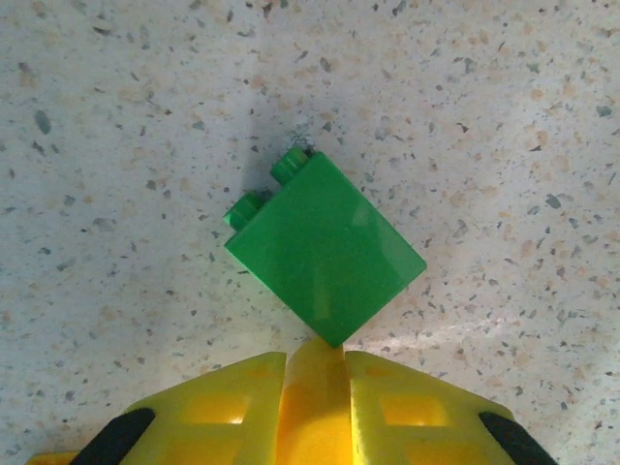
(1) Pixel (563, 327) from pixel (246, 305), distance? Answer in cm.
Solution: 9.6 centimetres
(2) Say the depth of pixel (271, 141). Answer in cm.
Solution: 9.7 centimetres
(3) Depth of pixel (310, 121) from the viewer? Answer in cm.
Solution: 9.6 centimetres
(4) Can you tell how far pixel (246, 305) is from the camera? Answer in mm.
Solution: 107 millimetres
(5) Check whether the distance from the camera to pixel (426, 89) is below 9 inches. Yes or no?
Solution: yes
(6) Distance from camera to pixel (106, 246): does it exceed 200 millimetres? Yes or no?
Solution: no
